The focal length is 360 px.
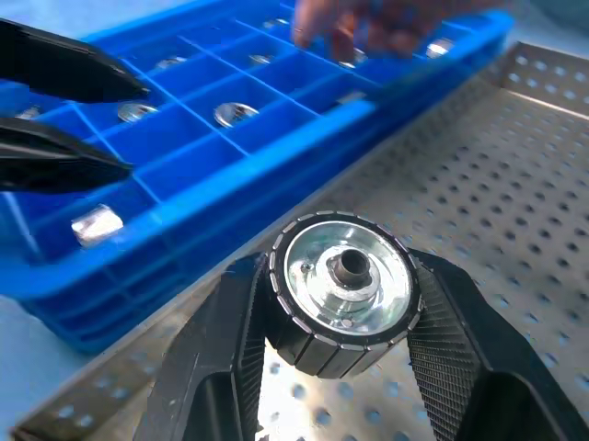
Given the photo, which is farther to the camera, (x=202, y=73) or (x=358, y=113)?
(x=202, y=73)

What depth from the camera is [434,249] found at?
0.211m

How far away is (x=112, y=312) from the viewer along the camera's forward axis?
0.167 meters

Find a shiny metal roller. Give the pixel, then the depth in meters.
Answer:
(342, 291), 0.081 meters

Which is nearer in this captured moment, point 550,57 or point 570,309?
point 570,309

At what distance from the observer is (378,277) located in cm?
8.5

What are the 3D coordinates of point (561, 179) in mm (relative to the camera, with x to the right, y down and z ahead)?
(184, -27, 243)

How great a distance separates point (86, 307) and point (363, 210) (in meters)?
0.159

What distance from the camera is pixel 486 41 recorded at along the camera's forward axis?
271 mm

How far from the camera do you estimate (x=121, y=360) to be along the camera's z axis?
0.143 meters

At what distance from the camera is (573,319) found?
17.8 centimetres

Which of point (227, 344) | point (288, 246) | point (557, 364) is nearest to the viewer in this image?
point (227, 344)

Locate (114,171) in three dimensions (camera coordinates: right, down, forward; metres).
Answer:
(-0.059, -0.016, 0.121)

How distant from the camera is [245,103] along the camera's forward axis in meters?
0.284

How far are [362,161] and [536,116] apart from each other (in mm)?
187

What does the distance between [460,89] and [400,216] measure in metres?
0.105

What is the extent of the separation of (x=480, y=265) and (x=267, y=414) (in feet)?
0.456

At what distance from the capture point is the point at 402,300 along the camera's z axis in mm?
82
